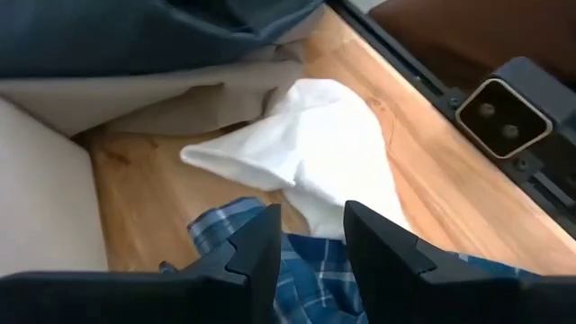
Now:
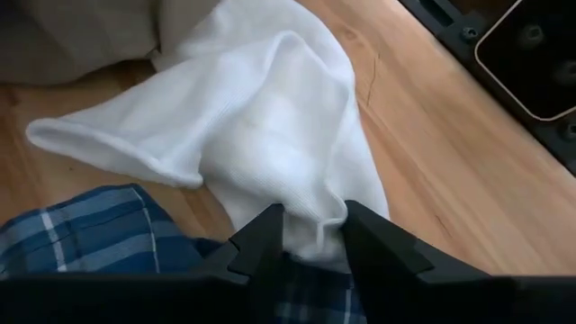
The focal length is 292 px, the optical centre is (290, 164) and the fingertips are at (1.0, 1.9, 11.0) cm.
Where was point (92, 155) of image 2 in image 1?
[222, 169]
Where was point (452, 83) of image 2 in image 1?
[444, 134]
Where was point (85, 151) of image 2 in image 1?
[217, 166]
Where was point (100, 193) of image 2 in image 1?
[242, 199]
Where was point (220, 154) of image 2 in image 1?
[300, 172]
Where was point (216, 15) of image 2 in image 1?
[289, 91]
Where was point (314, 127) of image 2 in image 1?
[358, 163]
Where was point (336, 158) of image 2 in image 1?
[372, 184]
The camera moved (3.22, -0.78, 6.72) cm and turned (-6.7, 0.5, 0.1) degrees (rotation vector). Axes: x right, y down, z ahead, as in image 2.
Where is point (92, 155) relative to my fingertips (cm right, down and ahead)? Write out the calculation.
In image 1: (222, 169)
Lens distortion: small
Corrected for the turn = (222, 169) rotated by (6.7, -0.5, -0.1) degrees = (219, 135)
Parallax in x = 219 - 92 = 127 px
Pixels from centre = 219 - 290 = -71 px
Depth = (focal length * move right - pixels from centre * move ahead) / parallax = (292 * 3.22 - (-71) * 6.72) / 127 = (940.24 - (-477.12)) / 127 = 1417.36 / 127 = 11.2 cm
Right of the camera = (x - centre x) * depth / focal length = (92 - 290) * 11.2 / 292 = -7.6 cm
Down from the camera = (y - centre y) * depth / focal length = (155 - 164) * 11.2 / 292 = -0.3 cm
From the fingertips = (right, down, depth) - fingertips = (-7.6, -0.3, 11.2) - (1.0, 1.9, 11.0) = (-8.6, -2.2, 0.2) cm
Is that point where the fingertips would close? no
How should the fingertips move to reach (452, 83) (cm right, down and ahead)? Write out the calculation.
In image 1: (444, 134)
Lens distortion: small
Corrected for the turn = (444, 134) rotated by (6.7, -0.5, -0.1) degrees = (444, 99)
Parallax in y = 99 - 83 = 16 px
Pixels from centre = 99 - 164 = -65 px
Depth = (focal length * move down - pixels from centre * move ahead) / parallax = (292 * (-0.78) - (-65) * 6.72) / 16 = (-227.76 - (-436.8)) / 16 = 209.04 / 16 = 13.1 cm
Right of the camera = (x - centre x) * depth / focal length = (452 - 290) * 13.1 / 292 = 7.3 cm
Down from the camera = (y - centre y) * depth / focal length = (83 - 164) * 13.1 / 292 = -3.6 cm
From the fingertips = (right, down, depth) - fingertips = (7.3, -3.6, 13.1) - (1.0, 1.9, 11.0) = (6.3, -5.5, 2.1) cm
Is that point where the fingertips would close? no
